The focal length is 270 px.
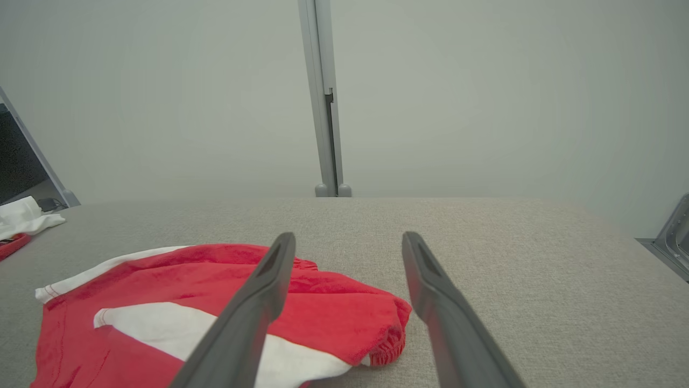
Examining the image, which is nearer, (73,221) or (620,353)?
(620,353)

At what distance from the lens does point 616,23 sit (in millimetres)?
502

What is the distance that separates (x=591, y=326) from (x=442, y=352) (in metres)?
0.26

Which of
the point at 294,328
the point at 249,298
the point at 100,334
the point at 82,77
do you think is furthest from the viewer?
the point at 82,77

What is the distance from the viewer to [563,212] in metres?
0.40

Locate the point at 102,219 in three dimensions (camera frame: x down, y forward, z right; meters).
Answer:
(0.005, 0.469, -0.436)

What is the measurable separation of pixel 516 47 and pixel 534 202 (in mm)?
369

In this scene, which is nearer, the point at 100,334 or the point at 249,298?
the point at 249,298

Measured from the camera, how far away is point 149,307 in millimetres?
231

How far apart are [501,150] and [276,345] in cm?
72.2

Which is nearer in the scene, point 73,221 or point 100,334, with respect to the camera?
point 100,334

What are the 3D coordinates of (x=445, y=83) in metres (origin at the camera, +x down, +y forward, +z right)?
(-0.311, 0.615, 0.238)

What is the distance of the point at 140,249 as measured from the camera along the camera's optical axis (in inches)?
14.40

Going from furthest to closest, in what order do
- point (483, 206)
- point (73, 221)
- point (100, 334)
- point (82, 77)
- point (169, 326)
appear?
point (82, 77) > point (73, 221) > point (483, 206) > point (100, 334) > point (169, 326)

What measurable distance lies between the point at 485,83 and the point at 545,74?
0.13 metres

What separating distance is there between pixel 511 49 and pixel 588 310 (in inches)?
22.29

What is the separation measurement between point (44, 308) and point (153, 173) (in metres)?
0.71

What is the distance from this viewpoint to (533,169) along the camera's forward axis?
0.69 meters

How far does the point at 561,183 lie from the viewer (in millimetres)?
703

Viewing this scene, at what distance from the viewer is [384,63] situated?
0.61 metres

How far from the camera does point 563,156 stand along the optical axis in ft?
2.17

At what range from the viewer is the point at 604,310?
243 mm

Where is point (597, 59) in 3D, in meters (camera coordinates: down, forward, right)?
(-0.341, 0.541, 0.549)
